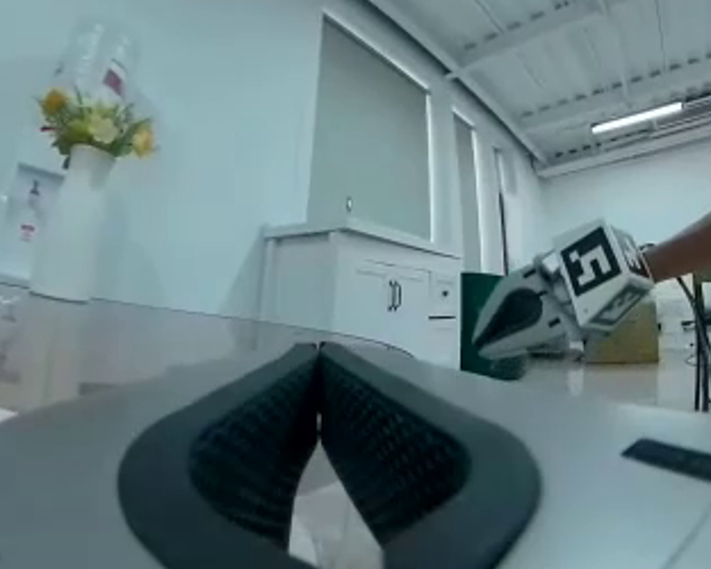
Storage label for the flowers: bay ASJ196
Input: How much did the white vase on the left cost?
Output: Can't tell from the photo.
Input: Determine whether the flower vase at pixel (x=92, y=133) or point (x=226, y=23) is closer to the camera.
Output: The flower vase at pixel (x=92, y=133) is the nearer one.
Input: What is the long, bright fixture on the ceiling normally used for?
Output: It is normally used to light up the room.
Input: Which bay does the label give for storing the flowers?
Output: The label gives bay ASJ196.
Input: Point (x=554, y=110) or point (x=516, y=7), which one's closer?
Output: I'd say point (x=516, y=7).
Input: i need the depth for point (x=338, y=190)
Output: About 2.02m from the camera.
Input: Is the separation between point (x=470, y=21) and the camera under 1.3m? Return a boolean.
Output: false
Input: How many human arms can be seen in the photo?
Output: One human arm can be seen.
